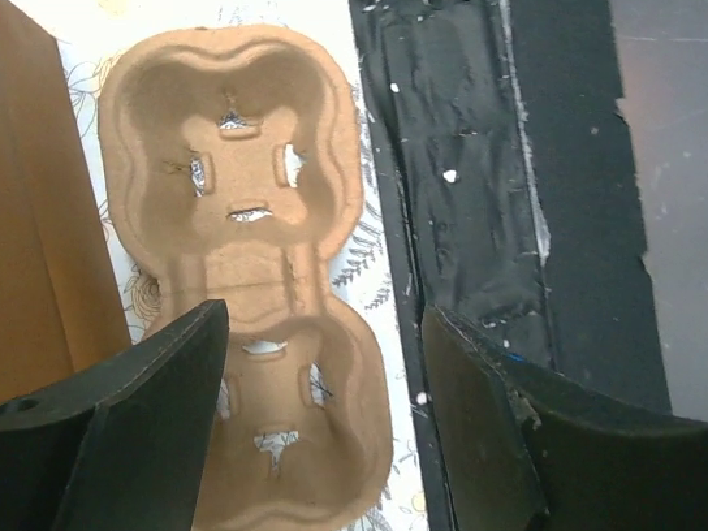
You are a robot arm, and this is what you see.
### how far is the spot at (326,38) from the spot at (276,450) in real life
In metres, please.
0.205 m

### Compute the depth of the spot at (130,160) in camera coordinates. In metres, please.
0.205 m

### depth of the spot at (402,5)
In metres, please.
0.255 m

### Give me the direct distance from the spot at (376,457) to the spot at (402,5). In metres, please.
0.215 m

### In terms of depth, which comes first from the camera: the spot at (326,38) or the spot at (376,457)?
the spot at (376,457)

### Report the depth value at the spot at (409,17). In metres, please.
0.255 m

